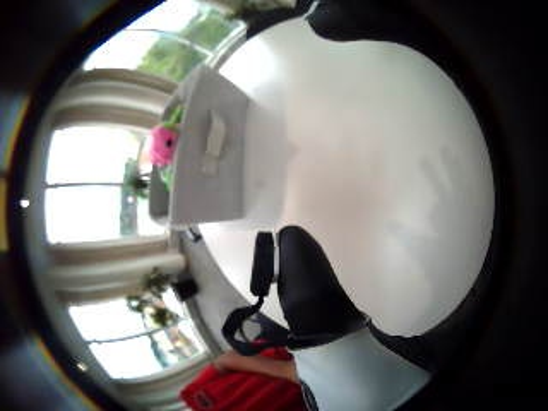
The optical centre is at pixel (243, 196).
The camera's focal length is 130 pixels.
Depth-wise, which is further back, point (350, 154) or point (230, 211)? Point (230, 211).
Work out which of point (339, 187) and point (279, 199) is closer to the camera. Point (339, 187).
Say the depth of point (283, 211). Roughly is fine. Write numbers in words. Twenty-two centimetres.
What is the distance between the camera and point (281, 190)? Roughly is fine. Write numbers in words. Twenty-two centimetres.
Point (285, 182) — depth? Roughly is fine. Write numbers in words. Twenty-two centimetres.
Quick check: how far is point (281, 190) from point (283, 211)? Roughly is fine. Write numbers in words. Four centimetres.
